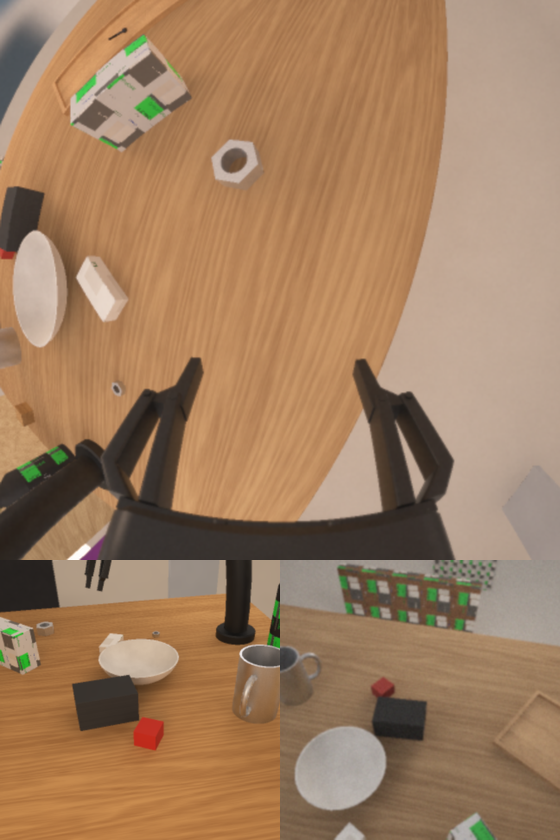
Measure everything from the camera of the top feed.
1. Work out how far the cube at (24,414) is from the bowl at (39,288).
0.283 m
2. From the camera's viewpoint, is the nut at (230,157) closer in than the cube at (24,414)? (Y/N)
Y
3. The bowl at (39,288) closer than the box at (101,288)? (Y/N)
N
4. Please determine how far apart the box at (101,288) and the nut at (230,157) are.
0.186 m
5. From the camera, how far is point (345,196)?
0.209 m
6. Can you tell how far point (101,117) is from the camera?
0.191 m
7. What distance is there between point (101,117) and point (282,456)?
0.385 m
8. Guess how far point (214,275) is from the lens.
0.232 m
